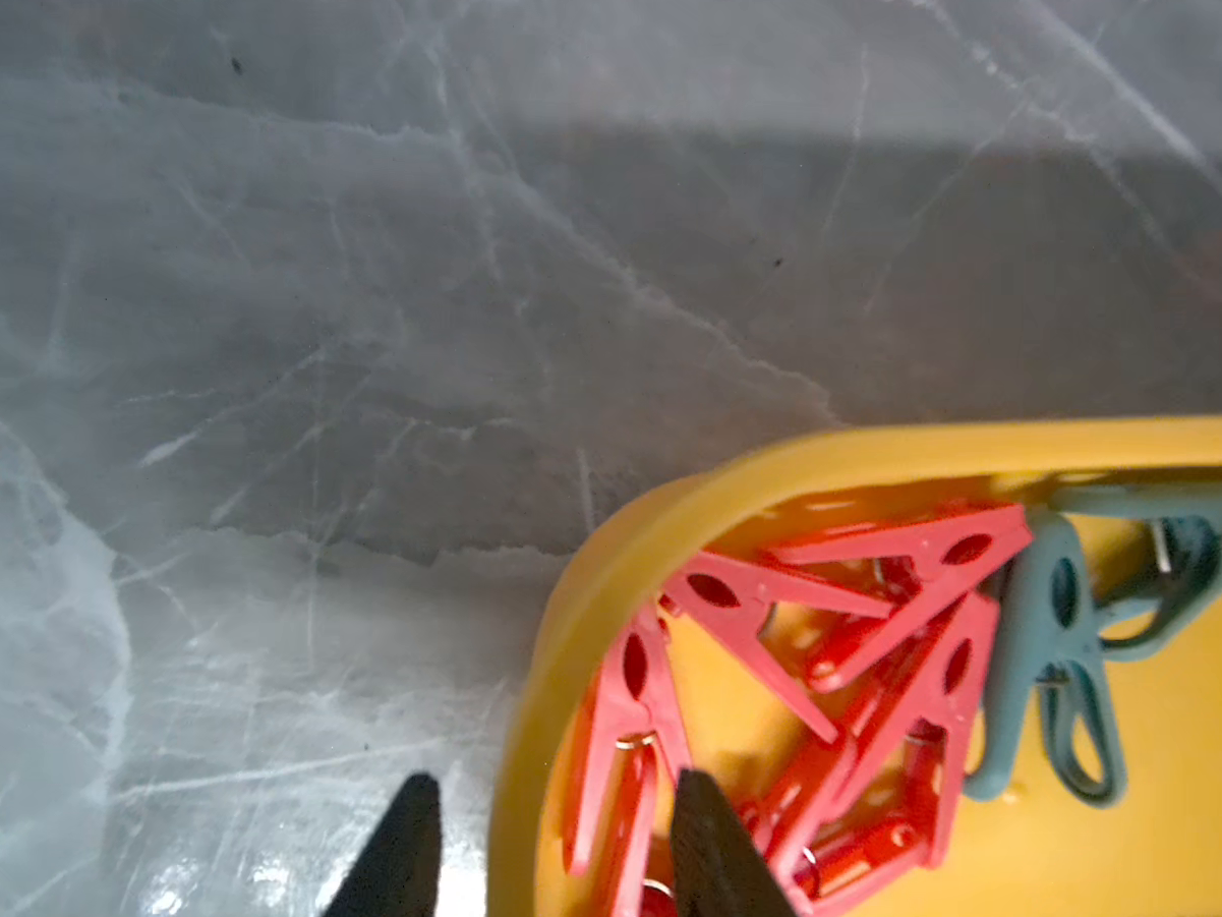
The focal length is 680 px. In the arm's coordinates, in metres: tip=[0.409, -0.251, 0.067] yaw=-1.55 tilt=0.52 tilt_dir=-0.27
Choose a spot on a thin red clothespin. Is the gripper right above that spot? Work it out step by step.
Thin red clothespin: at (631, 707)
Where the gripper would land: (533, 682)
Error right in the picture ≈ 0.017 m
Error up in the picture ≈ -0.001 m
Picture right, in the arm's axes = (cos(yaw), sin(yaw)) = (cos(-1.55), sin(-1.55)) = (0.021, -1.000)
Picture up, in the arm's axes = (-sin(yaw), cos(yaw)) = (1.000, 0.021)
Move = error right · picture right + error up · picture up = 0.017 · (0.021, -1.000) + (-0.001) · (1.000, 0.021) = (-0.001, -0.017) m
New position = tip + move = (0.409, -0.251) + (-0.001, -0.017) = (0.408, -0.268) m
Length of the move = √((-0.001)² + (-0.017)²) = 0.017 m
Lined up (within 0.02 m)? 0.017 < 0.02, so yes
